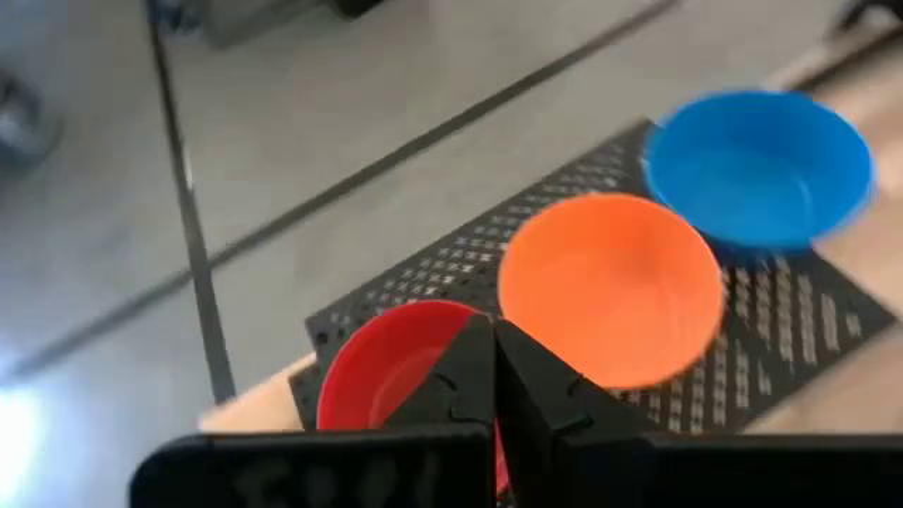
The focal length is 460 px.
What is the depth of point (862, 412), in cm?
35.2
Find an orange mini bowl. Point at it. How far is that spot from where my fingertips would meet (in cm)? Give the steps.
Where the fingertips would meet: pixel (497, 338), depth ≈ 11.0 cm
Orange mini bowl: pixel (610, 273), depth ≈ 27.6 cm
Ahead = object depth - fingertip depth = 27.6 - 11.0 = 16.6 cm
Right of the fingertips ≈ 8.3 cm
Down from the fingertips ≈ -1.0 cm
Straight-line distance = sqrt(ahead^2 + right^2 + down^2) = sqrt(16.6^2 + 8.3^2 + (-1.0)^2) = 18.6 cm
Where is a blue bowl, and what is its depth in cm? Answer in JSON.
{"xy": [756, 167], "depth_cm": 30.6}
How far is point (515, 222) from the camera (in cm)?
34.9
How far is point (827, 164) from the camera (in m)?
0.28
